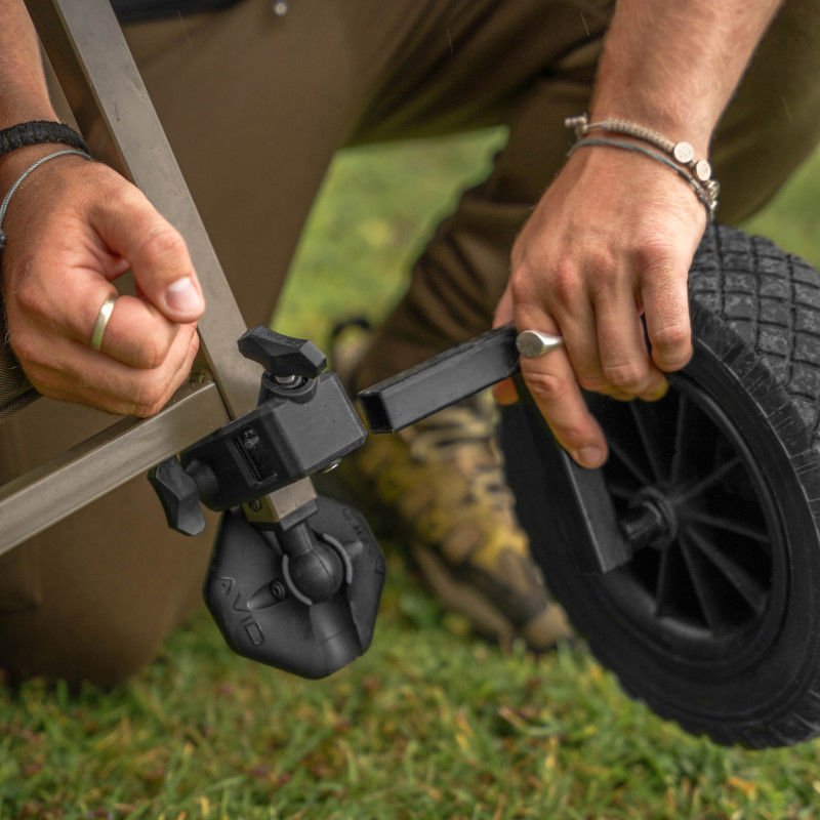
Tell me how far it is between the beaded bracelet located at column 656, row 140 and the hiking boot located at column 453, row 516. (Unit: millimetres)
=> 361 millimetres
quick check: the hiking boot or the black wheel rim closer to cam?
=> The black wheel rim
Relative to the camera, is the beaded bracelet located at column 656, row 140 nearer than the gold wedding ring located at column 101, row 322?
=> No
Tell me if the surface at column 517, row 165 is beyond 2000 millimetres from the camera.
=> No
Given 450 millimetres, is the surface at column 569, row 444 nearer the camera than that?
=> No
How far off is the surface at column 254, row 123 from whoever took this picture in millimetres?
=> 817 millimetres
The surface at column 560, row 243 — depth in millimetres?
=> 629 millimetres
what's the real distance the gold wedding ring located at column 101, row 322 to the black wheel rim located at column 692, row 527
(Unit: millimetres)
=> 292 millimetres
